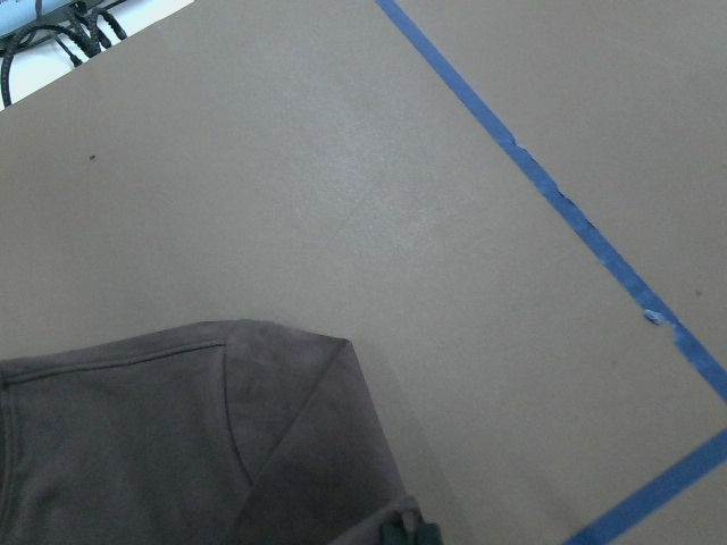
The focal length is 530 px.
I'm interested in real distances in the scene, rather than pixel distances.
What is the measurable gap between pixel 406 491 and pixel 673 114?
253 millimetres

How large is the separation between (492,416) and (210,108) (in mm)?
254

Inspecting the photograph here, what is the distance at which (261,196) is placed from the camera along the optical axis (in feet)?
1.024

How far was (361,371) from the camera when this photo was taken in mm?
267

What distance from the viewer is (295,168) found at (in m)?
0.316

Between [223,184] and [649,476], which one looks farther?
[223,184]

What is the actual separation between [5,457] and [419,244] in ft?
0.807

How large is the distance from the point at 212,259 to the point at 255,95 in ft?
0.377

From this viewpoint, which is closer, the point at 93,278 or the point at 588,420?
the point at 588,420

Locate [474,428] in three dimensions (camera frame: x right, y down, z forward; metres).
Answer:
(0.052, 0.075, 0.250)

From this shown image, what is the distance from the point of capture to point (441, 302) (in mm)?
275

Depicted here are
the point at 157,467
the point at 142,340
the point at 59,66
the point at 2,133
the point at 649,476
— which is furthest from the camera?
the point at 59,66

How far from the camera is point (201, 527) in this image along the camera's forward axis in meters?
0.249

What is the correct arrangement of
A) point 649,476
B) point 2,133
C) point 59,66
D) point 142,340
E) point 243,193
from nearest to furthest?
point 649,476 < point 142,340 < point 243,193 < point 2,133 < point 59,66

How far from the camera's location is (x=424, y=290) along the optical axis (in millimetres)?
278

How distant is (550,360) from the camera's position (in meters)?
0.257

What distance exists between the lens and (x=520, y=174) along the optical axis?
295 millimetres

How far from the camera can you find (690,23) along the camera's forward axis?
0.318 metres

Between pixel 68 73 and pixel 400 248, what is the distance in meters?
0.273

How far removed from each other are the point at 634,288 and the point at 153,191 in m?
0.278

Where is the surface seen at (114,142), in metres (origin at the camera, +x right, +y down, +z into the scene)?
(-0.163, -0.084, 0.341)

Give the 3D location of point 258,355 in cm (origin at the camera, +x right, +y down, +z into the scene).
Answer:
(-5.6, 4.5, 27.6)

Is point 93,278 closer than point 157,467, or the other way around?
point 157,467
